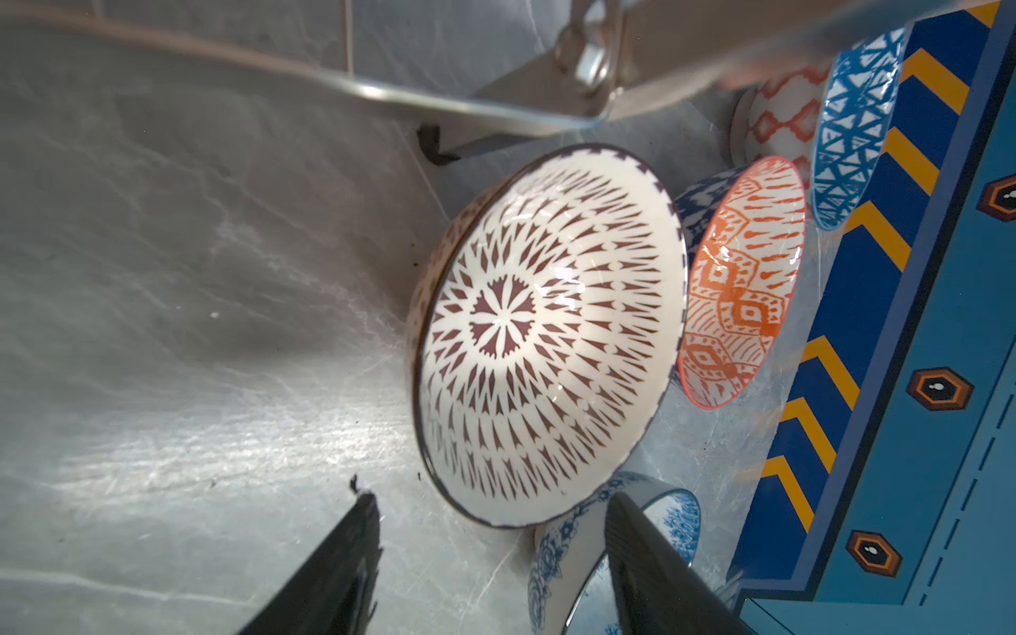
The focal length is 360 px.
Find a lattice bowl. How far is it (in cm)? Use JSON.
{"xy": [549, 335], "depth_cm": 15.6}
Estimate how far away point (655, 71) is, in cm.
5.3
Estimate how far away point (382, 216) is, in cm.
12.6
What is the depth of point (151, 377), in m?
0.10
